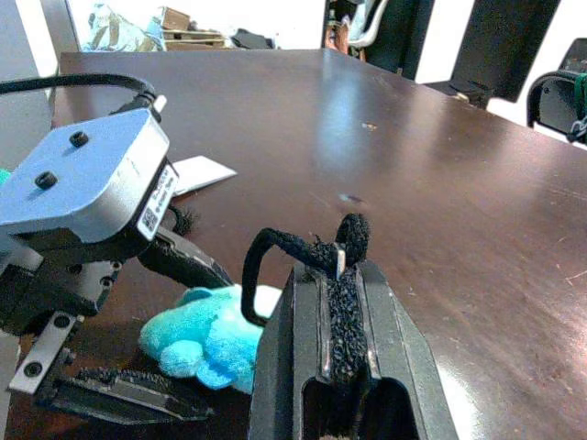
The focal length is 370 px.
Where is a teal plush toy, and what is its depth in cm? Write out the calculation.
Location: (203, 338)
Edges: (193, 376), (208, 289)
Apparent span = sqrt((208 - 193)^2 + (376 - 289)^2) = 88 px
True span ≈ 4.6 cm
Distance from the camera = focal length * true span / apparent span = 370 * 4.6 / 88 = 19.3 cm
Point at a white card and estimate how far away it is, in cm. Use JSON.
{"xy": [198, 171], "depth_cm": 39.1}
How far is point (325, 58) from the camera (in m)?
0.940
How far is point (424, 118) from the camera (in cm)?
60.2
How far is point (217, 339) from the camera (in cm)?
17.4
